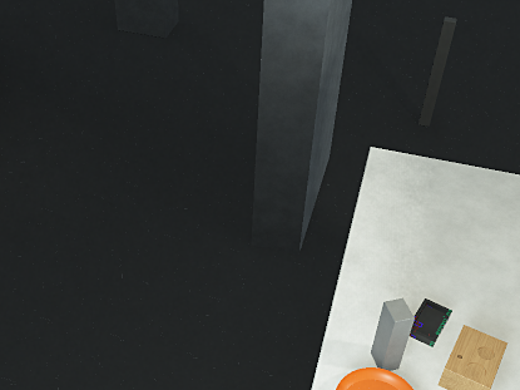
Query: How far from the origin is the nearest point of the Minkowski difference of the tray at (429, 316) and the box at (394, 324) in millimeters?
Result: 43 mm
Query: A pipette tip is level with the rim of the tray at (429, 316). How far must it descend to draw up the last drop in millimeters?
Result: 8 mm
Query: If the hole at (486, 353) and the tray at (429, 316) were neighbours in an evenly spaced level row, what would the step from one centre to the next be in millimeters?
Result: 105 mm
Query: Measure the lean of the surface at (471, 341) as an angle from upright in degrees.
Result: 90°
